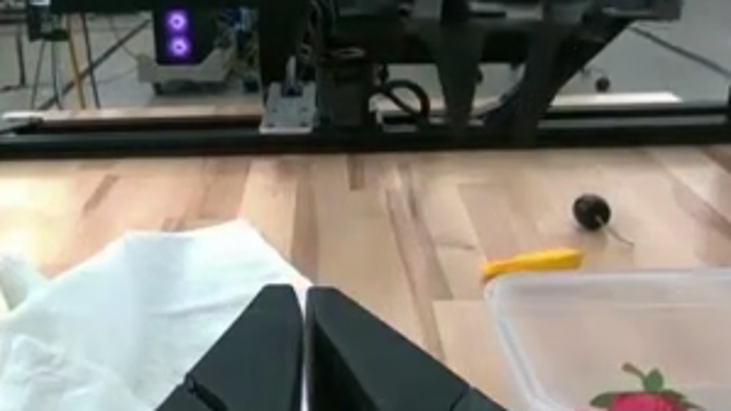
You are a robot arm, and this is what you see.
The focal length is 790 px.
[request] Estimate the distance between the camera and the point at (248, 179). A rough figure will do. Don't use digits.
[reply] sixty-eight centimetres
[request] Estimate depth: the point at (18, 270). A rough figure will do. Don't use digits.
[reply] forty centimetres
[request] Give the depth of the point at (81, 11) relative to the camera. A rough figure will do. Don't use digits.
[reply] one hundred four centimetres
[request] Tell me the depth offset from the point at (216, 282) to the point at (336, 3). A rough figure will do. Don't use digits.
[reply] nineteen centimetres
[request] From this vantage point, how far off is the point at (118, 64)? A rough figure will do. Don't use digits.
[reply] three hundred forty-one centimetres
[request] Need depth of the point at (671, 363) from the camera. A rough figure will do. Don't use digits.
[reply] forty-four centimetres
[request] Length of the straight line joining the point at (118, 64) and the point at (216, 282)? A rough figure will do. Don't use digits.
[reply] three hundred fifteen centimetres
